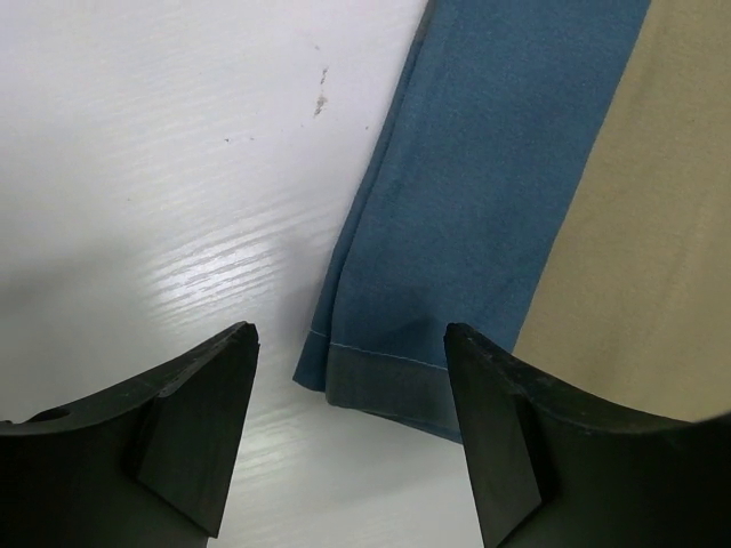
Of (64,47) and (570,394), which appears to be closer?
(570,394)

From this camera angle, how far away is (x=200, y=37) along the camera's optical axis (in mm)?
171

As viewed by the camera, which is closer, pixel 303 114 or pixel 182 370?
pixel 182 370

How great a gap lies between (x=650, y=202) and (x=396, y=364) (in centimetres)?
11.7

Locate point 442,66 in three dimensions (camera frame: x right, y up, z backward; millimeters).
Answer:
(27, 79, -165)

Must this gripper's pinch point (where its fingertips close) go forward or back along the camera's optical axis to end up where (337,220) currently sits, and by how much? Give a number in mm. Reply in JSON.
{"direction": "forward", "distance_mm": 28}

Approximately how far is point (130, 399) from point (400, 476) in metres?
0.141

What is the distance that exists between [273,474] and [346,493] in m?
0.033

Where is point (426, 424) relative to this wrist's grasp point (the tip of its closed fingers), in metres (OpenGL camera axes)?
(0.029, -0.040, -0.027)

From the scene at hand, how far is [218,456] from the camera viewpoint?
111 mm

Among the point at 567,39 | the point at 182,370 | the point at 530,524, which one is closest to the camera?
the point at 530,524

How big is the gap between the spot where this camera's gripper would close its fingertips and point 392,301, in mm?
28

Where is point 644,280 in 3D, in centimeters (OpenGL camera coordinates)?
(11.0, 0.0, -17.6)

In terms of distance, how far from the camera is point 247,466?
0.637ft

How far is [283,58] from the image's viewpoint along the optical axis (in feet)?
0.566

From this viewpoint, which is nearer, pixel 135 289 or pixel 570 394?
pixel 570 394

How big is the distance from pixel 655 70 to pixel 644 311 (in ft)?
0.301

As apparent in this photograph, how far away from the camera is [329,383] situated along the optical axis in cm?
17.1

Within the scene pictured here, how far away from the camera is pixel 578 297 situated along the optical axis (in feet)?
0.579

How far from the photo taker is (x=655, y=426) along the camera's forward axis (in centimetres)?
4.1

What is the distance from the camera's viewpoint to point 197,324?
186 millimetres

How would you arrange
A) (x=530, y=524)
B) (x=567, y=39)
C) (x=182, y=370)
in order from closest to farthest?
(x=530, y=524)
(x=182, y=370)
(x=567, y=39)

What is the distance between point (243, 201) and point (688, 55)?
0.178 m

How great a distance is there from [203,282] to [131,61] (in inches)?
3.57

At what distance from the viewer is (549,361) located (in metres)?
0.179

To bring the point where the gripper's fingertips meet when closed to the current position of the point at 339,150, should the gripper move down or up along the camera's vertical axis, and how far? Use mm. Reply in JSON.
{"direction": "up", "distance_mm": 68}

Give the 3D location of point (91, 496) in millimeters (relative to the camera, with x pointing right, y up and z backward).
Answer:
(-39, -30, -62)
